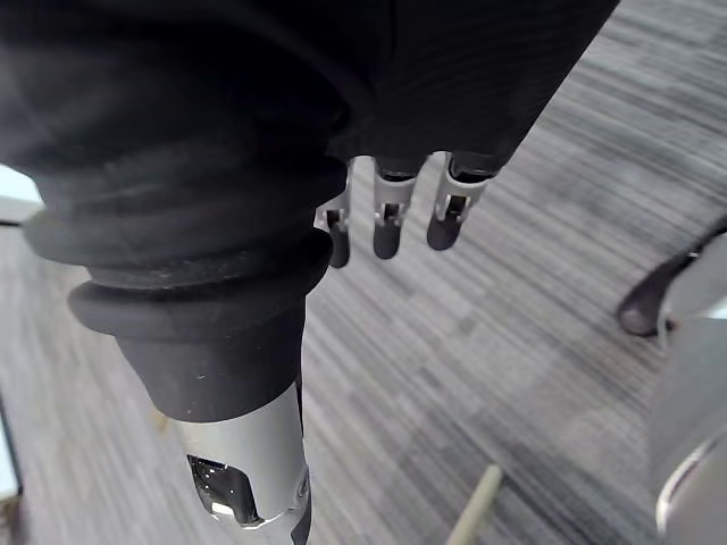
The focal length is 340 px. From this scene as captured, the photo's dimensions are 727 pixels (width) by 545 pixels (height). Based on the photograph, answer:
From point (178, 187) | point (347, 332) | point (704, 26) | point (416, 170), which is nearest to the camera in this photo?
point (178, 187)

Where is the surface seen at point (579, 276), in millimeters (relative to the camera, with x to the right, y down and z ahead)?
(349, -18, 533)

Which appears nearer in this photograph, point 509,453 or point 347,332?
point 509,453

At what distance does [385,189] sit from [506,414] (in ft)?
1.86

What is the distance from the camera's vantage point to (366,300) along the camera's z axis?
0.74 metres

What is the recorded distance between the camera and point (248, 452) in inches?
3.02

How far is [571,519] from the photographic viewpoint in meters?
0.54

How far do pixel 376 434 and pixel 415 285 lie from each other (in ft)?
1.08

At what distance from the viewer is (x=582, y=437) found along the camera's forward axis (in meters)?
0.53

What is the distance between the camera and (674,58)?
472mm

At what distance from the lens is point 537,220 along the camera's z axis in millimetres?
564

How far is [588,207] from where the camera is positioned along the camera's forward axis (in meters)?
0.53

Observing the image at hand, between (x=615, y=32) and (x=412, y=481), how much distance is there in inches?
33.19

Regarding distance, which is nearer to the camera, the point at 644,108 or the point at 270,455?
the point at 270,455

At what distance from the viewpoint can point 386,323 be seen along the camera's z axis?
0.71 meters

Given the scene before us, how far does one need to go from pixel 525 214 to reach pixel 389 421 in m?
0.48

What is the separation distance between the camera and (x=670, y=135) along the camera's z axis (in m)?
0.48

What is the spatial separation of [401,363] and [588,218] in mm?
408

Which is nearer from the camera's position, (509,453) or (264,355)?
(264,355)

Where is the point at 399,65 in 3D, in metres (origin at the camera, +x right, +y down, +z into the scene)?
(0.007, -0.034, 0.052)

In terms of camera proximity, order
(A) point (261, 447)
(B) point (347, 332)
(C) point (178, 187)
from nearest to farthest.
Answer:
(C) point (178, 187), (A) point (261, 447), (B) point (347, 332)

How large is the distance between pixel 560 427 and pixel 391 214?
545mm

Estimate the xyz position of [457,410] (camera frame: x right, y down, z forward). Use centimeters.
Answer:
(18.8, 22.7, 63.4)
